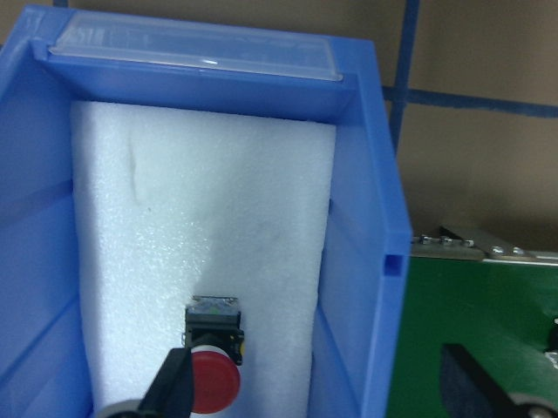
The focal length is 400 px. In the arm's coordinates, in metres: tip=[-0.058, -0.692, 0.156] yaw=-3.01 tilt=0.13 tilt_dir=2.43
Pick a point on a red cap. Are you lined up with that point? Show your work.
Red cap: pixel (215, 372)
Where the gripper would land: (284, 255)
Gap right in the picture: about -0.045 m
Gap up in the picture: about -0.039 m
Picture right, in the arm's axes = (cos(yaw), sin(yaw)) = (cos(-3.01), sin(-3.01)) = (-0.991, -0.131)
Picture up, in the arm's axes = (-sin(yaw), cos(yaw)) = (0.131, -0.991)
Move = gap right * picture right + gap up * picture up = -0.045 * (-0.991, -0.131) + (-0.039) * (0.131, -0.991) = (0.039, 0.045) m
Goal = tip + move = (-0.058, -0.692) + (0.039, 0.045) = (-0.019, -0.647) m
Distance to move = sqrt(0.039^2 + 0.045^2) = 0.060 m
Lined up (within 0.02 m)? 0.060 >= 0.02, so no
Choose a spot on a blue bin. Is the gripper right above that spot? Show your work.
Blue bin: pixel (64, 56)
Where the gripper would land: (284, 255)
Gap right in the picture: about -0.116 m
Gap up in the picture: about 0.128 m
Picture right, in the arm's axes = (cos(yaw), sin(yaw)) = (cos(-3.01), sin(-3.01)) = (-0.991, -0.131)
Picture up, in the arm's axes = (-sin(yaw), cos(yaw)) = (0.131, -0.991)
Move = gap right * picture right + gap up * picture up = -0.116 * (-0.991, -0.131) + 0.128 * (0.131, -0.991) = (0.132, -0.112) m
Goal = tip + move = (-0.058, -0.692) + (0.132, -0.112) = (0.074, -0.804) m
Distance to move = sqrt(0.132^2 + (-0.112)^2) = 0.173 m
Lined up (within 0.02 m)? 0.173 >= 0.02, so no
